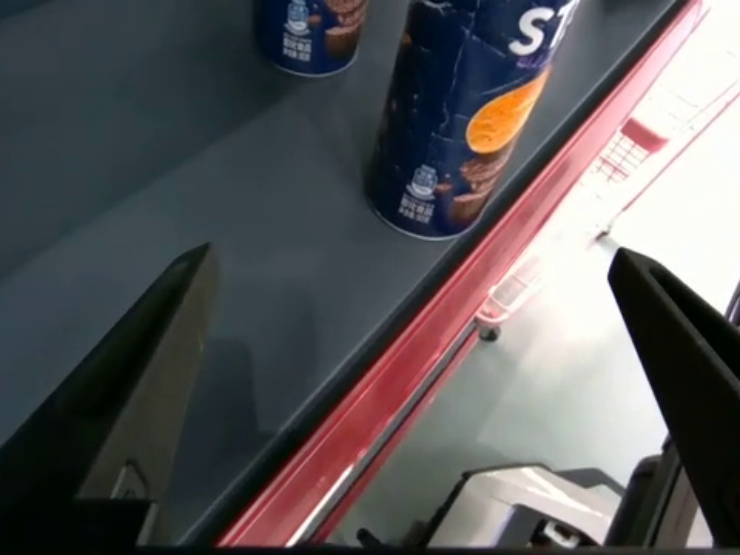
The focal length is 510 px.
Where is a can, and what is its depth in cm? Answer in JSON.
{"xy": [478, 45], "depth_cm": 17.4}
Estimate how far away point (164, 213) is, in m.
0.243
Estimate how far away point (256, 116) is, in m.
0.283
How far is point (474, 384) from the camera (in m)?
1.231
